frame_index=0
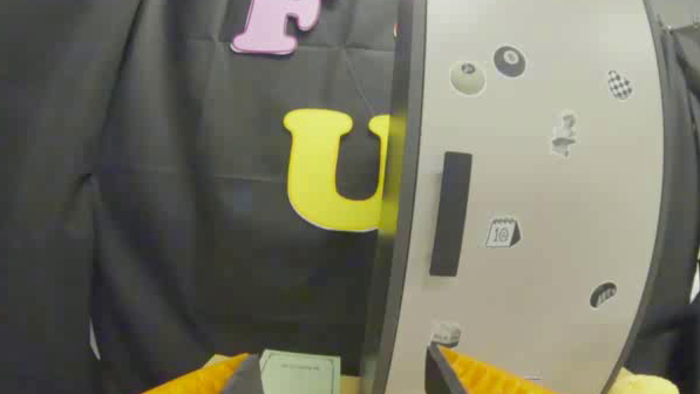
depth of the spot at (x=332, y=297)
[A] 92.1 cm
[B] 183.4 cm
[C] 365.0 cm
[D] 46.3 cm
[A]
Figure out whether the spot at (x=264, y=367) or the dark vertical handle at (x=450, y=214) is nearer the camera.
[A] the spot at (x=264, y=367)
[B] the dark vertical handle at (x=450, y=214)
[B]
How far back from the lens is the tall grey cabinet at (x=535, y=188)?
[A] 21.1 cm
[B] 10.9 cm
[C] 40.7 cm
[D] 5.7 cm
[C]
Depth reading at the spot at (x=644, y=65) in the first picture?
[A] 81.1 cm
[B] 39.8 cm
[B]
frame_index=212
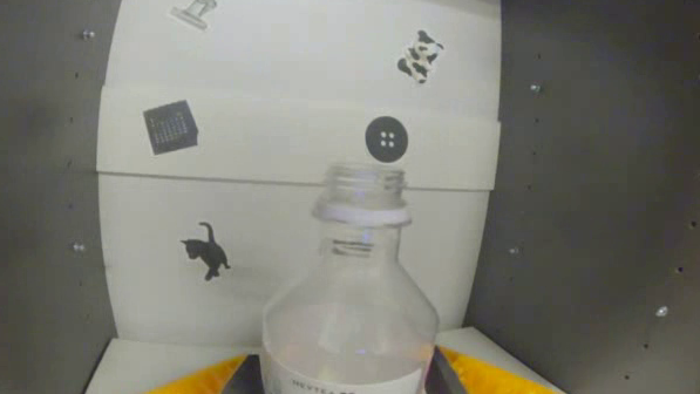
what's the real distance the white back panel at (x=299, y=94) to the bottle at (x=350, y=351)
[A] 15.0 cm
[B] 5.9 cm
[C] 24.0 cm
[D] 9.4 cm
[C]
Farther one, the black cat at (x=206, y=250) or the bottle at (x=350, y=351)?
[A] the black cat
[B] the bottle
[A]
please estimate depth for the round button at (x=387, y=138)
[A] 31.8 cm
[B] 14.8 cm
[A]
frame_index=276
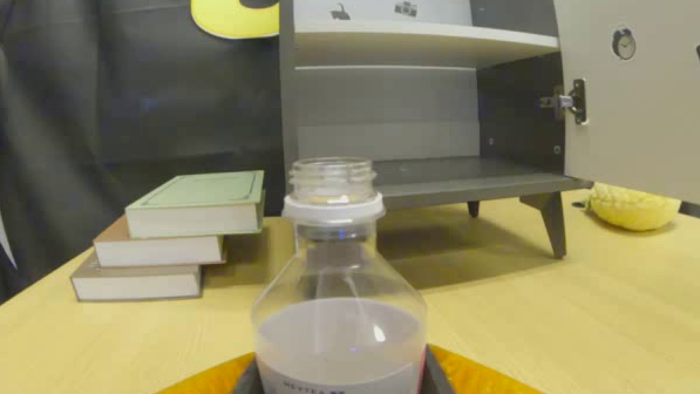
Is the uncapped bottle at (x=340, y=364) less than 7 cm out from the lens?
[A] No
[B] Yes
[A]
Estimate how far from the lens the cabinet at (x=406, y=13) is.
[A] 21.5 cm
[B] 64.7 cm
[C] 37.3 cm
[B]
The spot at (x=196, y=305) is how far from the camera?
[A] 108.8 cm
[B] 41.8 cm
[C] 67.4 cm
[B]
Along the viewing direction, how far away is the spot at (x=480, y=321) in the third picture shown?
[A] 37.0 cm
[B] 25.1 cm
[A]
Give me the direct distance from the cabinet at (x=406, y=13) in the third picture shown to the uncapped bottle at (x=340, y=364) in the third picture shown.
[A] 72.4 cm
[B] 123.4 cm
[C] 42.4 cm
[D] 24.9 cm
[A]
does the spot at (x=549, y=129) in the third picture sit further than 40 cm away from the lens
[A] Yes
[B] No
[A]
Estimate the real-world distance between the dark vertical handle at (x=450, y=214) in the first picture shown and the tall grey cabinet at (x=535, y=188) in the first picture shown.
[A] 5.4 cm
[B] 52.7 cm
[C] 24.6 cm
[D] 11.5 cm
[D]
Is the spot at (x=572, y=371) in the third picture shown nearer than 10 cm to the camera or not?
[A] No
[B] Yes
[A]
